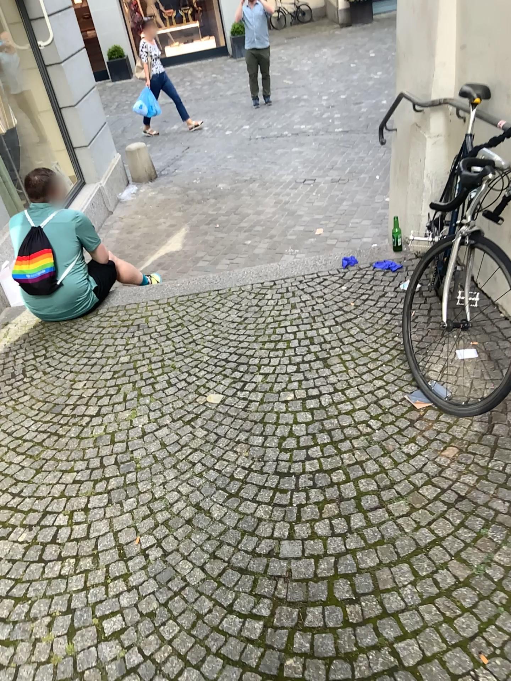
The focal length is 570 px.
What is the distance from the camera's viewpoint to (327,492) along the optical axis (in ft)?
6.44

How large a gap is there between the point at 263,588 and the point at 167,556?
35cm

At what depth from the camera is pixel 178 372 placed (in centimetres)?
279

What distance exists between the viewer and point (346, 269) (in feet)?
11.4

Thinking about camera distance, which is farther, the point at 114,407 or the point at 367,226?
the point at 367,226

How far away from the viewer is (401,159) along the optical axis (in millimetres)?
3625

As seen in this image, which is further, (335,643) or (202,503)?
(202,503)

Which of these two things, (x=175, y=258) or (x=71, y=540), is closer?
(x=71, y=540)

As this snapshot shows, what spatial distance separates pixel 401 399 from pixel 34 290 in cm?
219

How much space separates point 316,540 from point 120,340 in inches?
70.2

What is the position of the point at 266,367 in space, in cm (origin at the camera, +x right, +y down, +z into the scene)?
(6, 16, 270)

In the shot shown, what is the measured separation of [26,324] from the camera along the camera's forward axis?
359cm

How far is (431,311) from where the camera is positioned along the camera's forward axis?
281 cm

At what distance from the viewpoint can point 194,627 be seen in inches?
63.5

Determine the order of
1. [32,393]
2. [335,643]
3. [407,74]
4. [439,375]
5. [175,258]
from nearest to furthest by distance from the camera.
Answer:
[335,643] < [439,375] < [32,393] < [407,74] < [175,258]

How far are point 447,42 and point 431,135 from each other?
1.48ft

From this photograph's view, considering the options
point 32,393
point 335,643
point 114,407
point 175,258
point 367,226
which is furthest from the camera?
point 175,258

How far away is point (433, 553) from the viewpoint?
1681mm

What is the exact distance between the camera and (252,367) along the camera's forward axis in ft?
8.92

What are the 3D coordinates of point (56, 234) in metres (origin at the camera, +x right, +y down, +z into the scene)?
(-1.16, -0.58, 3.33)

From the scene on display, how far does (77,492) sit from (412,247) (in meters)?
2.30

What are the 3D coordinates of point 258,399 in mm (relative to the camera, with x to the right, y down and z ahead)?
(17, 289, 2494)

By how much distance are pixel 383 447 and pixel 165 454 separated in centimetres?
85
